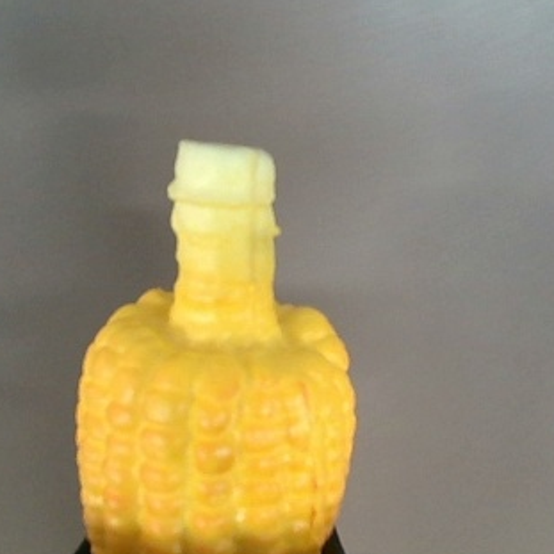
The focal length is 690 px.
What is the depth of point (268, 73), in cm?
20.8
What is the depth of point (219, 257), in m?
0.121
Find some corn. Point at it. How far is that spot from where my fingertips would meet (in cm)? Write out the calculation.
Where the fingertips would meet: at (218, 521), depth ≈ 16.4 cm
Corn: at (218, 399), depth ≈ 11.2 cm
Ahead = object depth - fingertip depth = 11.2 - 16.4 = -5.2 cm
Right of the fingertips ≈ 0.3 cm
Down from the fingertips ≈ -3.9 cm
Distance = √(ahead² + right² + down²) = √((-5.2)² + 0.3² + (-3.9)²) = 6.5 cm
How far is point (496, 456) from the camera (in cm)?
25.6
